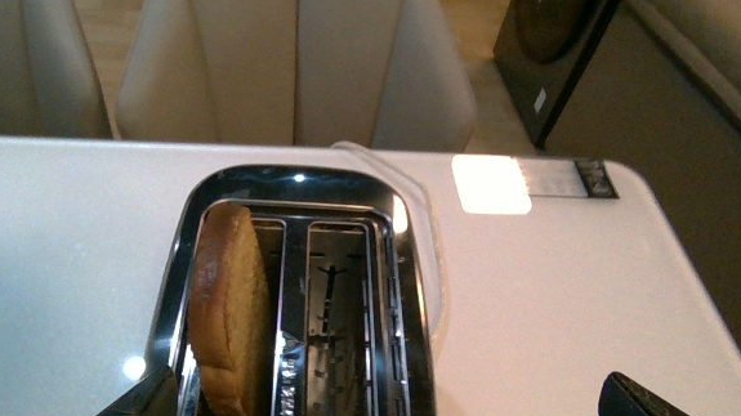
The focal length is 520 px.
Tool tip moves 280 mm along its heading. Still short of the bread seen at (232, 312) afterwards? True or false?
False.

Lateral offset, tool tip to the bread seen at (232, 312) in millimetres? A rough figure will do. Reply in plain English.
The sideways correction needed to align the end effector with the bread seen at (232, 312) is 65 mm left.

